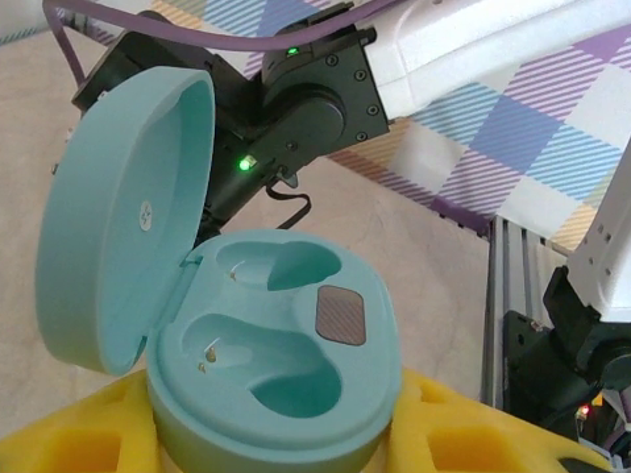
How far away from the viewer does the surface at (104,200) sit? In mm, please. Use a full sentence.
The camera is separated from the surface at (104,200) by 63 mm.

Locate a teal charging case and estimate the distance from the camera (mm).
(291,398), 82 mm

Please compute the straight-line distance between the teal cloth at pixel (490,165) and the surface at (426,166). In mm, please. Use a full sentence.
I can't answer that: there isn't a teal cloth in the photo.

How far would I have to move to get from the surface at (109,71) to the surface at (245,322) in a straight line? In mm, please. Use a full sentence.
The vector from the surface at (109,71) to the surface at (245,322) has a length of 234 mm.

